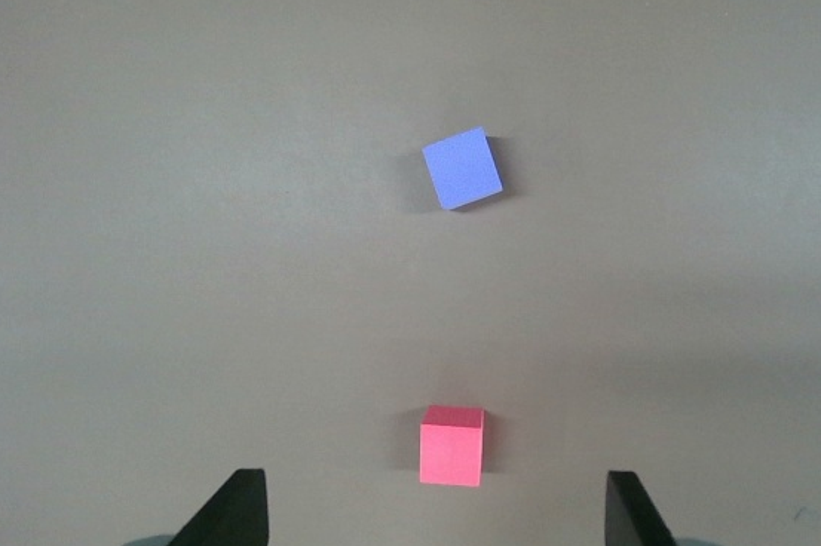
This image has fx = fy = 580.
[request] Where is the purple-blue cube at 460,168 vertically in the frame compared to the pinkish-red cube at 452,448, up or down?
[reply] up
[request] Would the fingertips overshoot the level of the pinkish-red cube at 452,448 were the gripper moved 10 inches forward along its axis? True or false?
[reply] false
